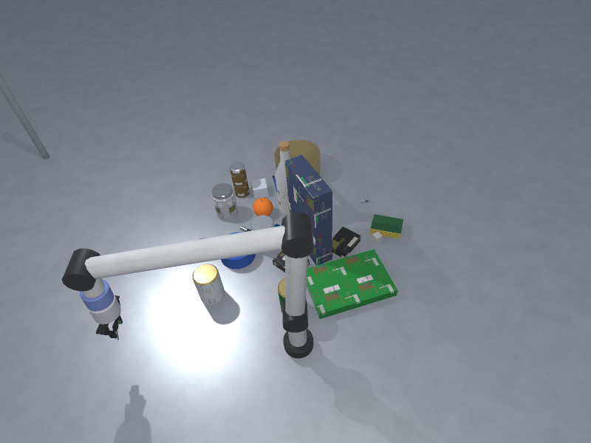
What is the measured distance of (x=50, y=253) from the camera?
4.733ft

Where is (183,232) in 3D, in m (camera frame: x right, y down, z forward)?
(-0.383, 0.039, 1.470)

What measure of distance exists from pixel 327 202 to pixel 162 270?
1.926 feet

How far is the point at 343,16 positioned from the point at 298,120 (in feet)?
3.719

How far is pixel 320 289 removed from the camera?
1245mm

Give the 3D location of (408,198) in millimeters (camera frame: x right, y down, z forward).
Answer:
(398, -80, 1515)

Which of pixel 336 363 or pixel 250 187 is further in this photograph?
pixel 250 187

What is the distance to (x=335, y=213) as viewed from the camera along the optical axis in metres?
1.490

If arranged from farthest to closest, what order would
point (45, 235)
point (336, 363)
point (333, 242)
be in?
point (45, 235)
point (333, 242)
point (336, 363)

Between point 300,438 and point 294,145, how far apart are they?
3.380 feet

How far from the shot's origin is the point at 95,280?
886 mm

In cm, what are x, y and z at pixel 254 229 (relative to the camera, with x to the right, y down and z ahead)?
(-12.5, 2.4, 131.1)

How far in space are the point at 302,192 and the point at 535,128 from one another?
1.146 m

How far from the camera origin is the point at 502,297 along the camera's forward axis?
121.9cm

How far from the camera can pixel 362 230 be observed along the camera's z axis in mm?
1426

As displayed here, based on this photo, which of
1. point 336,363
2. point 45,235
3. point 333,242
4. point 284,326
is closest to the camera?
point 284,326

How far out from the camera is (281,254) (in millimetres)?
1342

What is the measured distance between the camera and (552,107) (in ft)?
6.035

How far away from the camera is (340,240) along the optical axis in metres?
1.367

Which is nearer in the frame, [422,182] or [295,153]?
[422,182]

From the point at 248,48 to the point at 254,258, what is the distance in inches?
59.54

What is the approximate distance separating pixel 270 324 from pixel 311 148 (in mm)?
724
